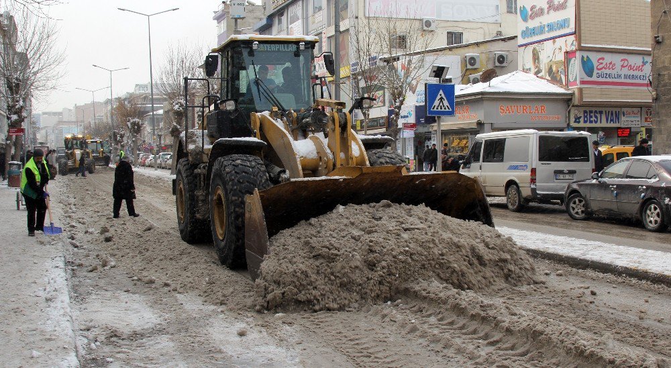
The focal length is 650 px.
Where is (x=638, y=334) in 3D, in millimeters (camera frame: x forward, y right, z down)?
(5191, 2408, 1192)

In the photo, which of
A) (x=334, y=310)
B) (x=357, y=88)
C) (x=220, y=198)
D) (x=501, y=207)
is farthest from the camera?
(x=357, y=88)

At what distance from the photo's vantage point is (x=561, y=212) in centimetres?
1683

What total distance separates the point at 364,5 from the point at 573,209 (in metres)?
27.4

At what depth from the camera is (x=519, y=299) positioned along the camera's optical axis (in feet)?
20.2

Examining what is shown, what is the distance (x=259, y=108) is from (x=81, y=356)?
4.73 metres

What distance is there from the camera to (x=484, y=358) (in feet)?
15.0

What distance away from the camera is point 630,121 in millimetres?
28703

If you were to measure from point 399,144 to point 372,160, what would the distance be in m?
25.7

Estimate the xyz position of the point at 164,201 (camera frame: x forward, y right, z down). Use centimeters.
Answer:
(2072, -544, 54)

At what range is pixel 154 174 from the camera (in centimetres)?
4138

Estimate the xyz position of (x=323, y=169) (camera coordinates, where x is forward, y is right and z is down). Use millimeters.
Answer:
(8008, -152, -177)

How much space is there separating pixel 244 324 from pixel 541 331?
2.50m

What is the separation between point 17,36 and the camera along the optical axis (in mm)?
31531

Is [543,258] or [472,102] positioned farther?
[472,102]

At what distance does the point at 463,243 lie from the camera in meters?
6.63

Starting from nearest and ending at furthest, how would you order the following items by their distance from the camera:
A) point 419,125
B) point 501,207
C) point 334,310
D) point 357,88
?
point 334,310
point 501,207
point 357,88
point 419,125

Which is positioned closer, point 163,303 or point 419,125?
point 163,303

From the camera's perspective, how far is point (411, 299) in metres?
6.05

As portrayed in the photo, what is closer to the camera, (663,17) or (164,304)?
(164,304)

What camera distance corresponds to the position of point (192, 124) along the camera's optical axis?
155 ft

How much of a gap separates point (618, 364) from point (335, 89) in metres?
17.6

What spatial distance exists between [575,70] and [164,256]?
74.1 ft
